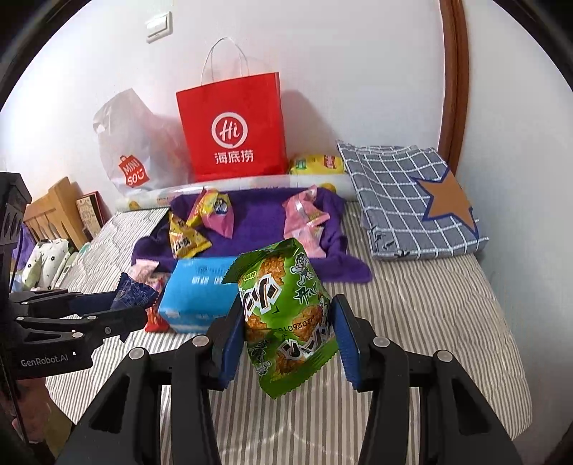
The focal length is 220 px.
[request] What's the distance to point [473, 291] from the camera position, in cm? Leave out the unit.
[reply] 26.3
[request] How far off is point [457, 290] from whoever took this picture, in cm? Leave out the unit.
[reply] 26.8
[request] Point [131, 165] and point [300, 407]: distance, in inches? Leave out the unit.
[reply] 24.1
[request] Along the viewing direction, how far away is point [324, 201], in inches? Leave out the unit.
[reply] 15.9
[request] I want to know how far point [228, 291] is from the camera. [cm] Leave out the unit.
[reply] 22.6
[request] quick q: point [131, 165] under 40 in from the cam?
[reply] yes
